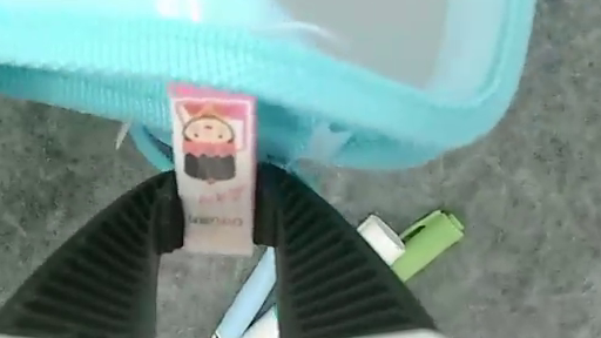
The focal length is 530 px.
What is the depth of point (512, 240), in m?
0.23
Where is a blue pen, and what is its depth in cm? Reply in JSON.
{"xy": [245, 296], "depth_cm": 22.6}
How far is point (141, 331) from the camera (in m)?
0.09
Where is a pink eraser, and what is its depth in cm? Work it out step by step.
Pixel: (214, 149)
Edges: (175, 170), (256, 168)
Size in the image = √((256 − 175)² + (170 − 168)²) = 81 px
Physical size ≈ 1.8 cm
Depth = focal length × physical size ÷ size in the image = 530 × 1.8 ÷ 81 = 11.8 cm
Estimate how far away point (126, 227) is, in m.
0.10
